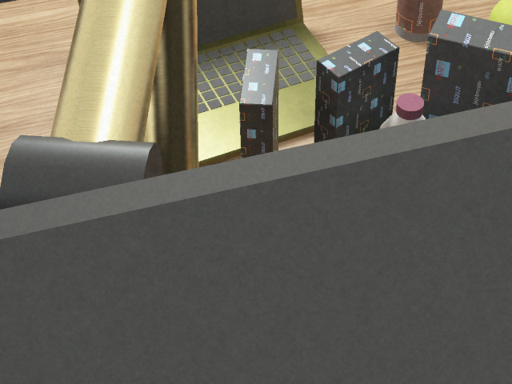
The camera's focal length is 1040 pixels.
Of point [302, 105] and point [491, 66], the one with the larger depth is point [302, 105].
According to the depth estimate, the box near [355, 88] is 1.164 metres from the camera.
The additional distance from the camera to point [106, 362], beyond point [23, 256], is 0.081 metres.
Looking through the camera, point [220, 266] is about 0.567 metres away.
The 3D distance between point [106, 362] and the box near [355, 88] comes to 0.636 metres.
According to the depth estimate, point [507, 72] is 1.115 metres from the camera.
